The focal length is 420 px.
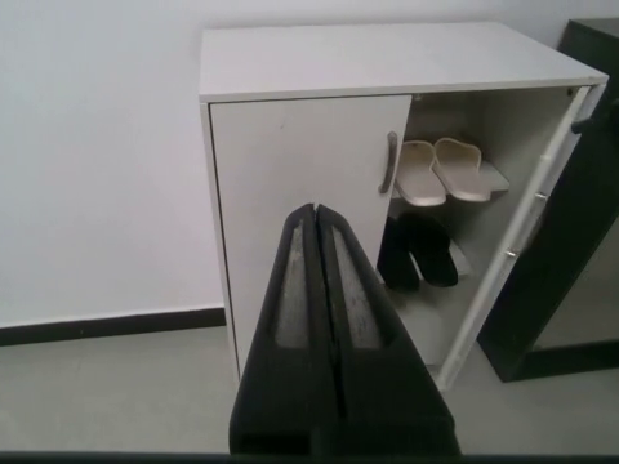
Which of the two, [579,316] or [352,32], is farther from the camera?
[579,316]

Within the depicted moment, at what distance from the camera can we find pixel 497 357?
3.244 ft

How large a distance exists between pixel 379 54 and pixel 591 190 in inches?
16.78

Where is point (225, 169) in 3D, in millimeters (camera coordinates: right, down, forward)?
(-95, -70, 466)

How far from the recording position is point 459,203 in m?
0.828

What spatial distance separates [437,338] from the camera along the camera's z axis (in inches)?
36.33

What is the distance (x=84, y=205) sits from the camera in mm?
765

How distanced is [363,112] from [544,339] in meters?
0.679

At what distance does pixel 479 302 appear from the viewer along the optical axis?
756 millimetres

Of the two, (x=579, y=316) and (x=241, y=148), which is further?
(x=579, y=316)

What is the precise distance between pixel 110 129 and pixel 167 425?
1.979ft

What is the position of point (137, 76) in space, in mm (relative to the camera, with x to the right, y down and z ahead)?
(-269, -242, 643)

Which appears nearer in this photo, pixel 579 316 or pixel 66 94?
pixel 66 94

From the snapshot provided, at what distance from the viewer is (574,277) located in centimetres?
75.2

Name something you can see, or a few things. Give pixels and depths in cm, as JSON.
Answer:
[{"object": "black slippers", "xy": [418, 253], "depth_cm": 82.1}, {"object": "cream foam slippers", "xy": [451, 170], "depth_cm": 67.1}]

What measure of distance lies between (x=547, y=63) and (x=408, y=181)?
221 millimetres

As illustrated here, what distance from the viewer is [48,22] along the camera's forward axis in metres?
0.573

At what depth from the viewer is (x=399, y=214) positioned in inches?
35.33
